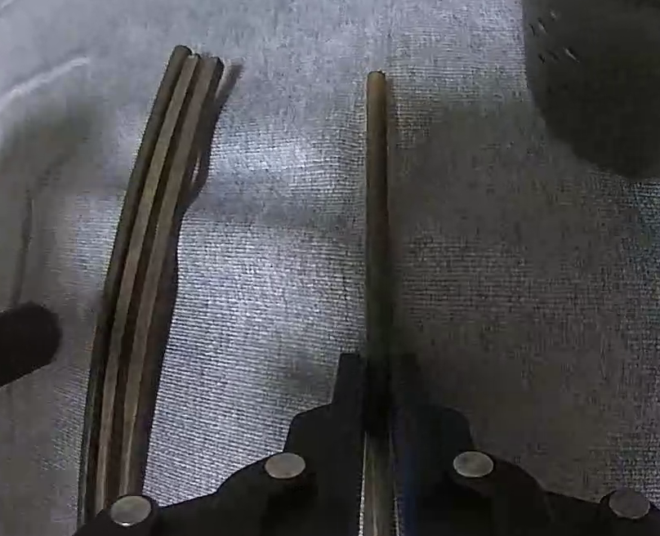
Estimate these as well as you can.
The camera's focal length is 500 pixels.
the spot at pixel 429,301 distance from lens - 5.2 inches
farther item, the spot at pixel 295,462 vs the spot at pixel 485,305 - the spot at pixel 485,305
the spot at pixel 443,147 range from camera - 5.5 inches
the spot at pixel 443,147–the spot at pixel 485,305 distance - 1.9 inches
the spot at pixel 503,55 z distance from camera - 5.6 inches
